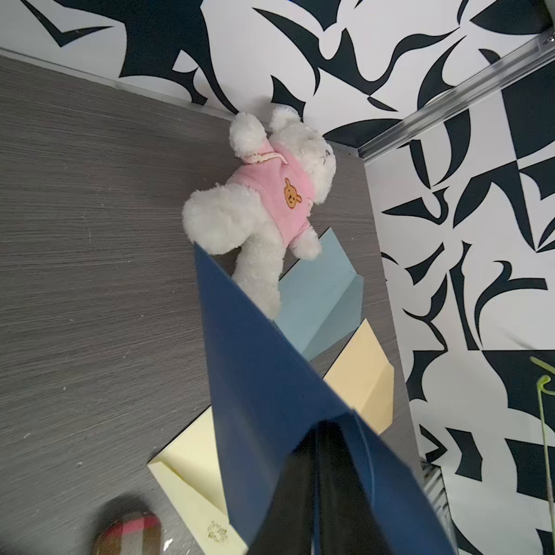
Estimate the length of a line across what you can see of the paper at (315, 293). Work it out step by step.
Actual size ≈ 14.9 cm
Opposite edges: (295, 264), (345, 335)
Apparent size = √((345 − 295)² + (335 − 264)²) = 87 px
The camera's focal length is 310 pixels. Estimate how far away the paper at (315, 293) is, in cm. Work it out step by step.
Depth = focal length × actual size ÷ apparent size = 310 × 14.9 ÷ 87 = 53.1 cm
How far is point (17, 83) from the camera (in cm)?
33.1
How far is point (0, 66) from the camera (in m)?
0.325
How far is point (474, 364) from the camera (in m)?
0.650
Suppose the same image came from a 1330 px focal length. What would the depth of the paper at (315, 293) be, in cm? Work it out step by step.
Depth = focal length × actual size ÷ apparent size = 1330 × 14.9 ÷ 87 = 227.8 cm
